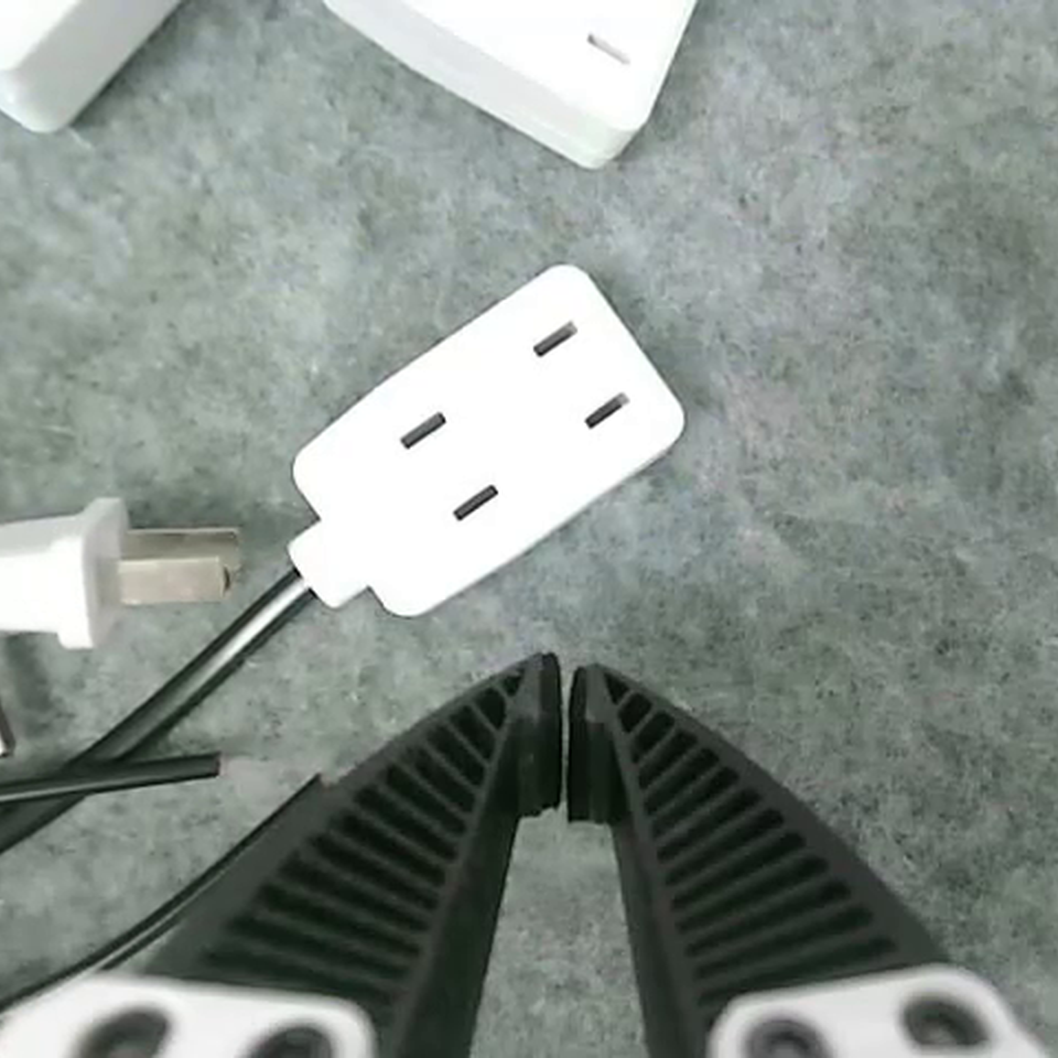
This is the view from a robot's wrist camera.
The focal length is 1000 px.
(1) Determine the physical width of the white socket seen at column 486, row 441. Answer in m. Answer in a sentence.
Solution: To grasp the white socket seen at column 486, row 441, the gripper must open about 0.030 m.
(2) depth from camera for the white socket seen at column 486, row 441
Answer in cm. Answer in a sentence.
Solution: The depth of the white socket seen at column 486, row 441 is 14.0 cm.
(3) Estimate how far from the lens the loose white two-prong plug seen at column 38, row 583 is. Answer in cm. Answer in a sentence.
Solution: From where the picture was taken, the loose white two-prong plug seen at column 38, row 583 is about 12.8 cm away.
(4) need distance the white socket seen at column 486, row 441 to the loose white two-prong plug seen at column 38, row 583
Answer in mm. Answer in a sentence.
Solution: The estimated distance from the loose white two-prong plug seen at column 38, row 583 to the white socket seen at column 486, row 441 is 60 mm.
